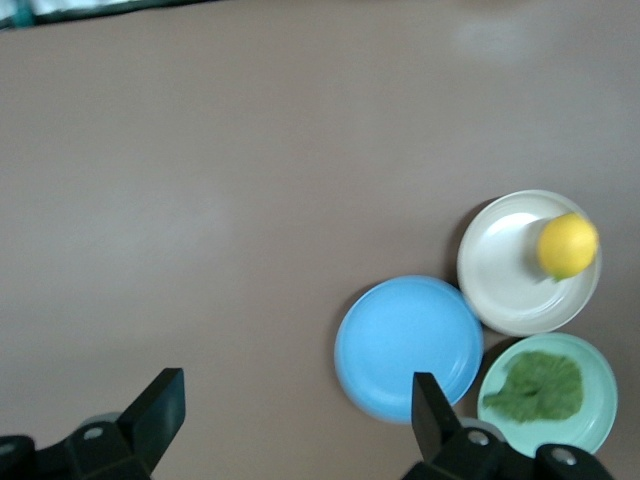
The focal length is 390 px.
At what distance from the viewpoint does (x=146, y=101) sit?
517 millimetres

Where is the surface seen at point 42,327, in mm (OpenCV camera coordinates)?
(-383, 114, 524)

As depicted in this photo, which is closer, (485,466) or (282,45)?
(485,466)

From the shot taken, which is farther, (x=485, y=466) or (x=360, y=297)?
(x=360, y=297)

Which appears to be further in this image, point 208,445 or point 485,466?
point 208,445

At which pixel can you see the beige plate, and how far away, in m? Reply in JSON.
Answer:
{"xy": [500, 290], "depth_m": 0.539}

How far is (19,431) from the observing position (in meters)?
0.529

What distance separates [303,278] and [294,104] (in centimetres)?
23.8

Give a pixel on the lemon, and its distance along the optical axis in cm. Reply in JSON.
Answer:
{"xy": [567, 245], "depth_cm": 49.1}

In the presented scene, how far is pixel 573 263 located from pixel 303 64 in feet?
1.442

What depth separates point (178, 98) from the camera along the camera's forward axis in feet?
1.701

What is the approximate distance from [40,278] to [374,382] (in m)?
0.478

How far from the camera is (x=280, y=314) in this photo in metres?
0.538

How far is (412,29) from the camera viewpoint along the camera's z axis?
1.733ft

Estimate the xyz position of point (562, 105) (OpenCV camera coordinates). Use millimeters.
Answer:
(338, -196, 542)

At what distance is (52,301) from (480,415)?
0.610 m

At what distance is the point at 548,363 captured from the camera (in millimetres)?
543

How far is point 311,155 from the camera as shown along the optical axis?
0.530 m

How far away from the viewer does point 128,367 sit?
53.2 cm

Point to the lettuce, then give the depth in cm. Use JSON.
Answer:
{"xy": [537, 386], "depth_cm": 54.3}

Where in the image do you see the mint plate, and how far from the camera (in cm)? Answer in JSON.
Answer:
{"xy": [600, 384], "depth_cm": 54.3}
